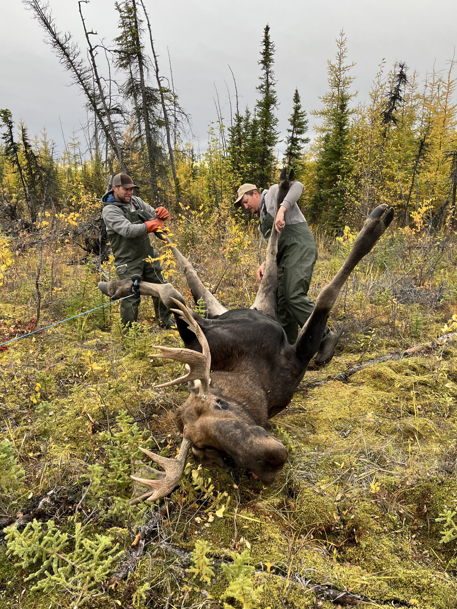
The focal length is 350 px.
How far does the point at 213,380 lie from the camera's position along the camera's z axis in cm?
267

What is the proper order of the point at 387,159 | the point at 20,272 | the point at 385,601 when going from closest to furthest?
the point at 385,601 → the point at 20,272 → the point at 387,159

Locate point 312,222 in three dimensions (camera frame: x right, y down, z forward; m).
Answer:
(4.58, -4.46, 18.76)

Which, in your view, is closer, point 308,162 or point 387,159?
point 387,159

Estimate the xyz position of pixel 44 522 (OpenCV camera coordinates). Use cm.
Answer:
(-111, 132, 216)

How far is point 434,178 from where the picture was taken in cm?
1593

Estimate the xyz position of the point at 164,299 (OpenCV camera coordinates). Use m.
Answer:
(-0.56, -0.04, 3.02)

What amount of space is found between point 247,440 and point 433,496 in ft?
4.03

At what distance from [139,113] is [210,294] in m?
14.9

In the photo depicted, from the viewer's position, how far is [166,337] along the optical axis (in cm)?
499

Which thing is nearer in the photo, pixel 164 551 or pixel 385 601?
pixel 385 601

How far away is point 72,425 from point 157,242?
283 inches

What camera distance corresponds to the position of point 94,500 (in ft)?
7.42

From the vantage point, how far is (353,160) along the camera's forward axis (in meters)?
15.9

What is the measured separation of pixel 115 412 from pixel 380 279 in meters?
5.25

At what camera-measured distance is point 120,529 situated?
6.69 feet

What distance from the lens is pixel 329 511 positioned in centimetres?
211

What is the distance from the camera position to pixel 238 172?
490 inches

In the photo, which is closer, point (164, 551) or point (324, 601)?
point (324, 601)

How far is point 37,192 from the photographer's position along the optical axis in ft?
57.8

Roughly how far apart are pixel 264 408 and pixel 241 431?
0.67m

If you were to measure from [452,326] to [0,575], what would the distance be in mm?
3857

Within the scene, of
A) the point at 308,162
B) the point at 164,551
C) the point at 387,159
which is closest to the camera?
the point at 164,551
